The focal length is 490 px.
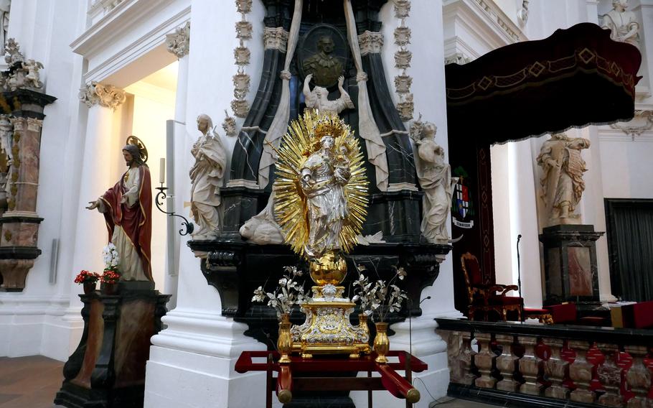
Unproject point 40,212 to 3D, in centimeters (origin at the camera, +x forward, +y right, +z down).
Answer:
(891, -515, 15)

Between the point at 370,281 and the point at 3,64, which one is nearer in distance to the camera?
the point at 370,281

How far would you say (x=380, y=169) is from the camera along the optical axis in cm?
470

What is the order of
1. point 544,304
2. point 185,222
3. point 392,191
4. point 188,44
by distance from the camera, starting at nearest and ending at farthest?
point 392,191, point 185,222, point 188,44, point 544,304

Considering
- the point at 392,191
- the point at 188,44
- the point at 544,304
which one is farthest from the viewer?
the point at 544,304

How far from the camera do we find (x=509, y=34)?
872cm

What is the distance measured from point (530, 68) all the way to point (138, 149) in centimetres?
476

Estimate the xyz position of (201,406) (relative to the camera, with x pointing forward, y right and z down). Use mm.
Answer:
(4246, -1070, 1742)

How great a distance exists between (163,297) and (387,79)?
3.44 metres

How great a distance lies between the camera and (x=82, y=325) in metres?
8.00

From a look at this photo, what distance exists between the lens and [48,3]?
9641mm

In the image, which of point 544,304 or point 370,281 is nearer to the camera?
point 370,281

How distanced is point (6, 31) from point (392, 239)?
9950 millimetres

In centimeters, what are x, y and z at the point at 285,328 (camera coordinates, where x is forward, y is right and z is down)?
(311, -26, 78)

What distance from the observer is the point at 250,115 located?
4.74 metres

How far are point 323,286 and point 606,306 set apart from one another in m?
7.35

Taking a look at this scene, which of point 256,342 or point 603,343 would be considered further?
point 256,342

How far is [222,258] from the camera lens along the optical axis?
14.2ft

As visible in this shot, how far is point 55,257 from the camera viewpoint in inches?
348

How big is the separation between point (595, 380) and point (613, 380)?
14 centimetres

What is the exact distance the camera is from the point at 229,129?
4.76 m

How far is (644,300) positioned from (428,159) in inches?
331

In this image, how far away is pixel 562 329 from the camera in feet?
12.5
